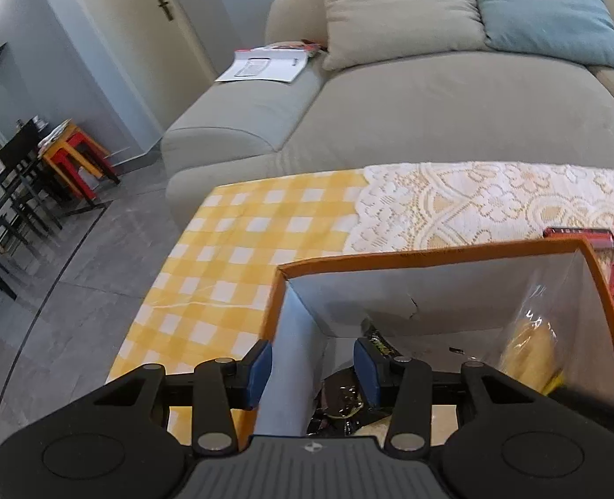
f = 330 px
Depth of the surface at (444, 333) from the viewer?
The camera is 9.8 inches from the surface at (444, 333).
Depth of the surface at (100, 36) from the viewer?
The camera is 56.4 inches from the surface at (100, 36).
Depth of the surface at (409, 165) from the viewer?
The camera is 16.7 inches from the surface at (409, 165).
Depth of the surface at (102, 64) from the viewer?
The camera is 59.3 inches from the surface at (102, 64).
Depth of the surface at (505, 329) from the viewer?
The camera is 9.0 inches from the surface at (505, 329).
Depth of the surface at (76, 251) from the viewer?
The camera is 64.6 inches from the surface at (76, 251).
